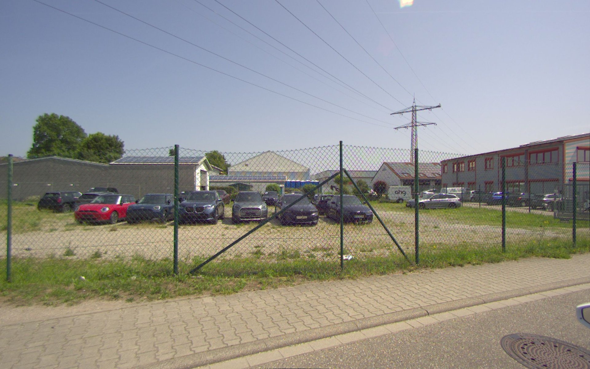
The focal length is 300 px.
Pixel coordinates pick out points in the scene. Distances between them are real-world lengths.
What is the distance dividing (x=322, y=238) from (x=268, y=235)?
2010 mm

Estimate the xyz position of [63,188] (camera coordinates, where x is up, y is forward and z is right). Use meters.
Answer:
(-0.27, 35.88, -27.77)

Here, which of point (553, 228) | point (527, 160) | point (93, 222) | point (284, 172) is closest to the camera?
point (553, 228)

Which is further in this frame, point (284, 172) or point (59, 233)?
point (284, 172)

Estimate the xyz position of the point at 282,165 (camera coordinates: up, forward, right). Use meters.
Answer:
(5.03, 76.07, -3.63)

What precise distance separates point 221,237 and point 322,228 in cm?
463

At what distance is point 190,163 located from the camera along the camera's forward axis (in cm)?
3684

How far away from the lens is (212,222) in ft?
48.1

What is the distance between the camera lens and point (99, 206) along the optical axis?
14.7 m

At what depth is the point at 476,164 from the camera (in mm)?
44801

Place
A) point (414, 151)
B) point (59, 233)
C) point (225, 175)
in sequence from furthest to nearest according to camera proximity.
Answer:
1. point (225, 175)
2. point (59, 233)
3. point (414, 151)

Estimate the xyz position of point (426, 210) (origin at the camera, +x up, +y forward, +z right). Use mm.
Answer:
(-1717, 22774, 9690)

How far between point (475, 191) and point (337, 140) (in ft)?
141

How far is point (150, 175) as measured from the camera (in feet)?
120

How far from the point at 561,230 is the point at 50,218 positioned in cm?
2403

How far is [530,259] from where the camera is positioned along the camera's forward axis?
6054 mm

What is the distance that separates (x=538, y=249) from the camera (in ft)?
22.0

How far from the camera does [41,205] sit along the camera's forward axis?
19264mm

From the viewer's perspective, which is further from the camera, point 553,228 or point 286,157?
point 286,157

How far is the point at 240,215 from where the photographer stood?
49.8ft

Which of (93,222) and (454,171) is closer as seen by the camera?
(93,222)

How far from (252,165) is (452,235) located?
217 ft

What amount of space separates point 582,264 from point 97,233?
45.5 ft
